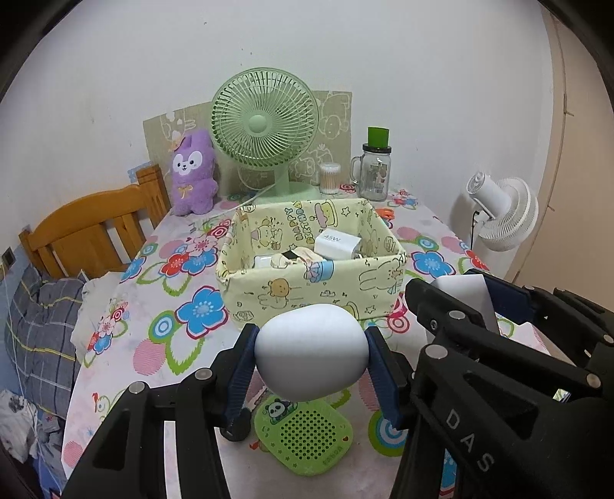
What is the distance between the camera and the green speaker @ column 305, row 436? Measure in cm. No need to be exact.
~17 cm.

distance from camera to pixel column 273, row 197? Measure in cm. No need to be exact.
~55 cm.

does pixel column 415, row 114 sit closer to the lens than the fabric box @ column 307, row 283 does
No.

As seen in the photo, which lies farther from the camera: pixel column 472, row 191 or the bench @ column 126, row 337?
Pixel column 472, row 191.

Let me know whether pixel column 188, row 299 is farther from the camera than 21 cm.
Yes.

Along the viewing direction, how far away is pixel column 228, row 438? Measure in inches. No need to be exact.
~7 in.

